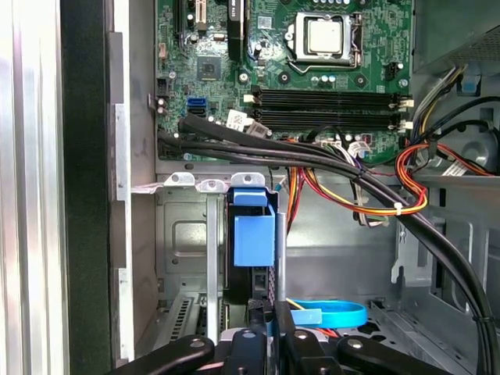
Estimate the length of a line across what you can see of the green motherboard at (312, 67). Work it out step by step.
Actual size ≈ 24.5 cm
Edge pixels: (156, 67), (409, 67)
Apparent size = 409 − 156 = 253 px
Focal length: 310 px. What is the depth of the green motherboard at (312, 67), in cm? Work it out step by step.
Distance from the camera = focal length × actual size ÷ apparent size = 310 × 24.5 ÷ 253 = 30.0 cm
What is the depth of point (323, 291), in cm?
32.3
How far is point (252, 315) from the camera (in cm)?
15.0
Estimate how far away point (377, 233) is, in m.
0.326
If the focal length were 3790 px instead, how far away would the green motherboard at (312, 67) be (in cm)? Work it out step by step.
Distance from the camera = focal length × actual size ÷ apparent size = 3790 × 24.5 ÷ 253 = 367.0 cm
